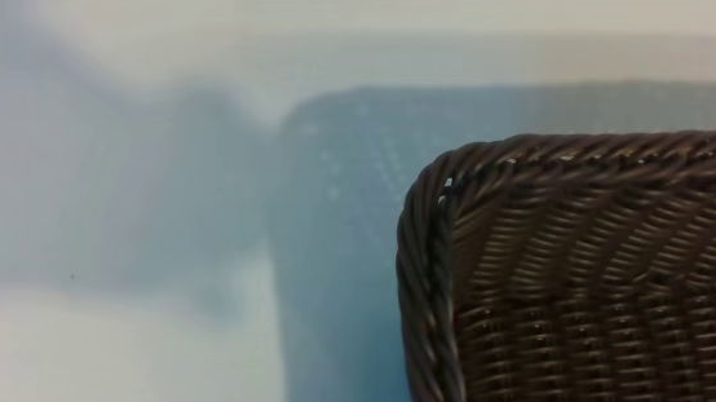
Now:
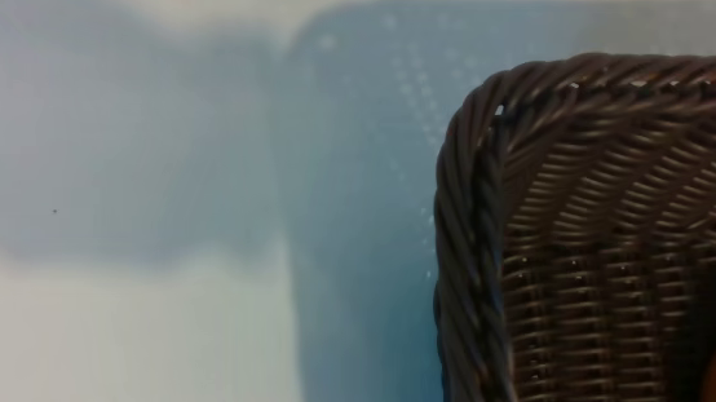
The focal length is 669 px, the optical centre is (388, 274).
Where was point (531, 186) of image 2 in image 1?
[486, 246]
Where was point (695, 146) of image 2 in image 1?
[624, 209]
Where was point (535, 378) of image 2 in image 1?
out of view
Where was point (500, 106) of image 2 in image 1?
[449, 179]
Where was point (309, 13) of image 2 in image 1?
[295, 102]
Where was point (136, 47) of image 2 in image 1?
[146, 134]
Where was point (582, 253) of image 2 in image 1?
[539, 305]
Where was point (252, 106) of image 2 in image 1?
[246, 182]
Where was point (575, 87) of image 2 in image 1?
[512, 162]
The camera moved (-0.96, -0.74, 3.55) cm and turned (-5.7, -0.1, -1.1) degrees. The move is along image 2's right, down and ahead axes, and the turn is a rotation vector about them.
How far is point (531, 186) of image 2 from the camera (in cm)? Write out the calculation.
In image 1: (486, 246)
Lens distortion: small
Without the rotation = (486, 246) rotated by (5.7, 0.1, 1.1) degrees = (489, 181)
Shift in x = 489 - 531 = -42 px
Pixels from centre = 489 - 388 = 101 px
Depth = (focal length * move right - pixels from centre * move ahead) / shift = (669 * (-0.96) - 101 * 3.55) / (-42) = (-642.24 - 358.55) / (-42) = -1000.79 / (-42) = 23.8 cm
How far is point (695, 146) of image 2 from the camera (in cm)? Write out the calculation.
In image 1: (624, 209)
Lens distortion: small
Without the rotation = (624, 209) rotated by (5.7, 0.1, 1.1) degrees = (631, 146)
Shift in x = 631 - 695 = -64 px
Pixels from centre = 631 - 388 = 243 px
Depth = (focal length * move right - pixels from centre * move ahead) / shift = (669 * (-0.96) - 243 * 3.55) / (-64) = (-642.24 - 862.65) / (-64) = -1504.89 / (-64) = 23.5 cm
